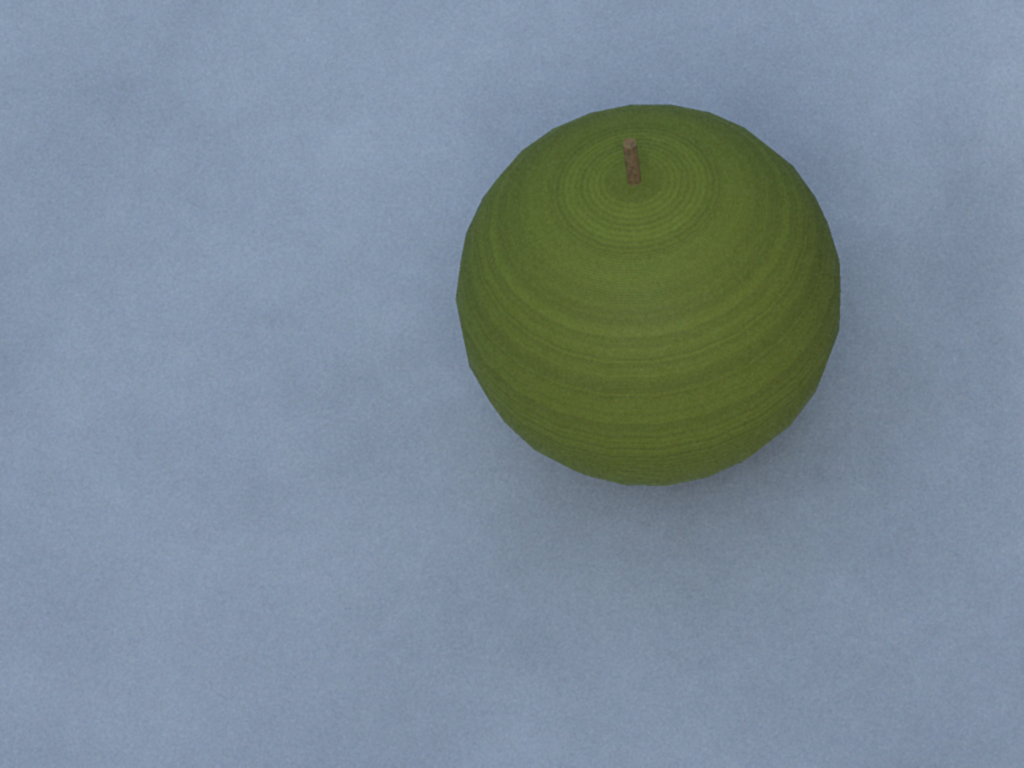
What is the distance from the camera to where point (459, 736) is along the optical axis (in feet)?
1.771

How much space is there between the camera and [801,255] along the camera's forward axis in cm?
53.0

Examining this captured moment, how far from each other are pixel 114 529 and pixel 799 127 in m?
0.167

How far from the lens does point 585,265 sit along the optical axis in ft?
1.711

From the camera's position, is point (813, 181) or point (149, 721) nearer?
point (149, 721)

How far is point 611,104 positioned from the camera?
628 millimetres

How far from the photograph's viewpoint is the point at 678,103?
626 millimetres

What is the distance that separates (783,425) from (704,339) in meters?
0.034

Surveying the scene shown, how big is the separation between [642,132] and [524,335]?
0.044 metres

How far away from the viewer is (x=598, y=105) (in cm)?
62.9

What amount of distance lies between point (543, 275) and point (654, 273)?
0.80 inches

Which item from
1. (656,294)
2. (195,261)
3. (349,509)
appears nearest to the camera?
(656,294)

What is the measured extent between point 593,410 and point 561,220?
0.114ft

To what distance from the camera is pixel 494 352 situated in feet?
1.756

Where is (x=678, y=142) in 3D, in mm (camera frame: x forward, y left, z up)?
(533, -30, 44)

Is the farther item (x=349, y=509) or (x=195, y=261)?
(x=195, y=261)

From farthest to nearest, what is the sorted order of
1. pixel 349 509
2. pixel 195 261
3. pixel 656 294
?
1. pixel 195 261
2. pixel 349 509
3. pixel 656 294

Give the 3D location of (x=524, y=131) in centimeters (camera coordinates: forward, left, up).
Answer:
(62.7, -0.3, 5.4)

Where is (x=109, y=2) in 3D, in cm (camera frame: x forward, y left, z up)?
(66.4, 9.1, 8.7)

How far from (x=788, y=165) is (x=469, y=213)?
91mm

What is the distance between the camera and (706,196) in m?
0.525

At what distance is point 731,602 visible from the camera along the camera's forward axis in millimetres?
550
